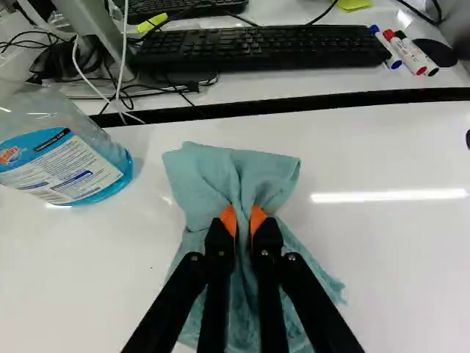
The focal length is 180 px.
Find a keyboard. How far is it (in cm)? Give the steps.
Pixel: (272, 47)
Edge pixels: (138, 52), (381, 44)
Size in pixels = sqrt((381 - 138)^2 + (52 - 44)^2) = 243 px
Physical size ≈ 42.5 cm
Depth = focal length * physical size / size in pixels = 180 * 42.5 / 243 = 31.5 cm
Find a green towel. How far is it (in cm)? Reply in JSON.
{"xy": [211, 178], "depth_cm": 17.1}
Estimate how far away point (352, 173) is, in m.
0.226
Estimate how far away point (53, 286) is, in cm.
19.0
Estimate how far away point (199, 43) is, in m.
0.316
